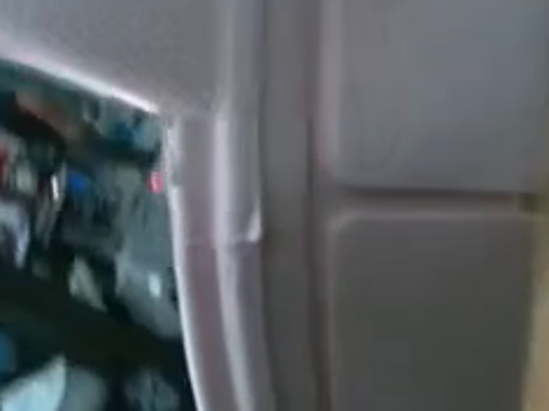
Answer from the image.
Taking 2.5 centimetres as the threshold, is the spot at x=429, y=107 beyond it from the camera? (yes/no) yes
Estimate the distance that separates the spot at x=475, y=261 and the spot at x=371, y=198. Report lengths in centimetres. 1.0 centimetres
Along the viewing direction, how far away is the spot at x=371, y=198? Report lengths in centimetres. 6.2 centimetres
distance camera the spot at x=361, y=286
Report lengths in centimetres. 6.2 centimetres
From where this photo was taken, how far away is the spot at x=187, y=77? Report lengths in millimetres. 62 millimetres
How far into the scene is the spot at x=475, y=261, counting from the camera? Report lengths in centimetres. 6.3 centimetres
